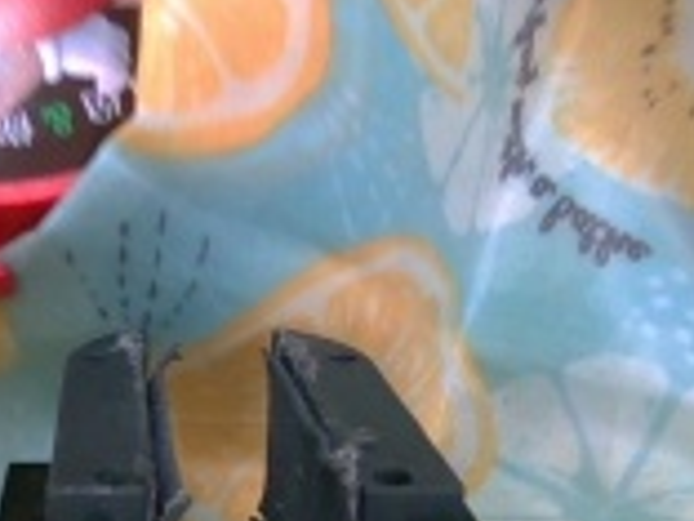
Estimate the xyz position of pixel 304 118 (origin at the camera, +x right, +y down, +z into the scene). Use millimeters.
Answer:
(-4, -13, 90)

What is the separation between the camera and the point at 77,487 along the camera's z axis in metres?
0.07

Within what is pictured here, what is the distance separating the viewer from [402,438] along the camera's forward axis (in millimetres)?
82

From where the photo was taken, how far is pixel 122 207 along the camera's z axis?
8.0 centimetres

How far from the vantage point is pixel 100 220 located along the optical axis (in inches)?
3.16

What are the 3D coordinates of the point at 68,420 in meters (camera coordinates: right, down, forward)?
(-0.023, 0.013, 0.078)

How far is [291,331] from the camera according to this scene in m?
0.10

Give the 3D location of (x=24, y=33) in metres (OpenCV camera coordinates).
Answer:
(-0.032, -0.023, 0.093)

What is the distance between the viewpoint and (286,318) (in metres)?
0.10

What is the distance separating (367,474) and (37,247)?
0.109ft

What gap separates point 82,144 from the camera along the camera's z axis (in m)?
0.09

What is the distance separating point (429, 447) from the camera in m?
0.08

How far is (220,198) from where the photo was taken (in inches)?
3.36
